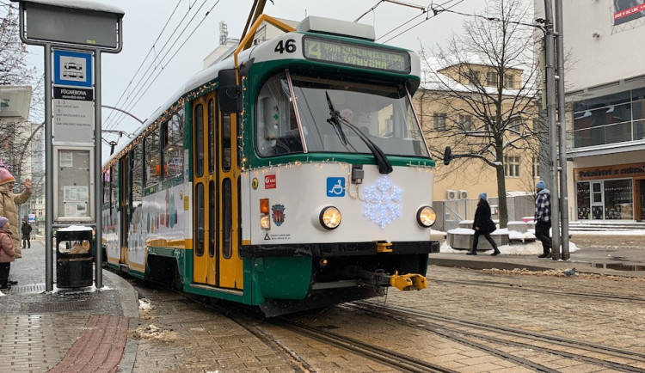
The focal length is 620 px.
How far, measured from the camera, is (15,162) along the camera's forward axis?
1094 inches

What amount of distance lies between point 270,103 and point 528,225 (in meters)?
17.2

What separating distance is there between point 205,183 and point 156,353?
8.56 ft

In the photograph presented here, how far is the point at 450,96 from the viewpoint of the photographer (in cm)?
2312

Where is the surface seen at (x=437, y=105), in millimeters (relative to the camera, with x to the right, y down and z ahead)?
(6450, -4566, 34562)

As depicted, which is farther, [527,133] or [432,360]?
[527,133]

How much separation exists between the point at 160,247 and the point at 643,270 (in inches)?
393

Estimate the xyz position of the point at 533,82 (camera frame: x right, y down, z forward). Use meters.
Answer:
(7.76, -3.81, 22.62)

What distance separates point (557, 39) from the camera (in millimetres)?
15523

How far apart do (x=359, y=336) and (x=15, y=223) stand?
245 inches

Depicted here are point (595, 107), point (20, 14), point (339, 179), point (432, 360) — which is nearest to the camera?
point (432, 360)

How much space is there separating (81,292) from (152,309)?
3.67 ft

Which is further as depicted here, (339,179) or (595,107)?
(595,107)

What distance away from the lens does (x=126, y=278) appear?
1514cm

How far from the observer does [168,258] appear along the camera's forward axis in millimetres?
9555

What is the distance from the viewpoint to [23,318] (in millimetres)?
6918

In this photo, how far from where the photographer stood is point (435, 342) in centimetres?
603

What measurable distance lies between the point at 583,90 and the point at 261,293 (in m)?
29.2

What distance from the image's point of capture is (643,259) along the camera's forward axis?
1523 centimetres

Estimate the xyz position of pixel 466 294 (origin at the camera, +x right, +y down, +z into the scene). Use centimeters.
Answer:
(226, 169, 964)

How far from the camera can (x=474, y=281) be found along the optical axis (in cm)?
1159

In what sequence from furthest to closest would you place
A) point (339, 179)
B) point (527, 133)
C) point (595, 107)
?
point (595, 107), point (527, 133), point (339, 179)

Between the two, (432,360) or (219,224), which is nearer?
(432,360)
